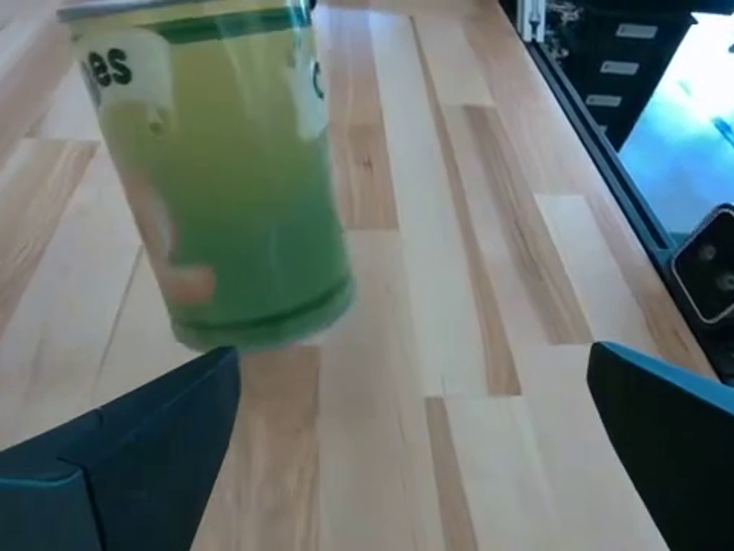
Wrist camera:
the spot at pixel (x=161, y=525) depth value: 2.9 inches
the spot at pixel (x=526, y=504) depth value: 7.2 inches
the spot at pixel (x=532, y=290) depth value: 10.0 inches
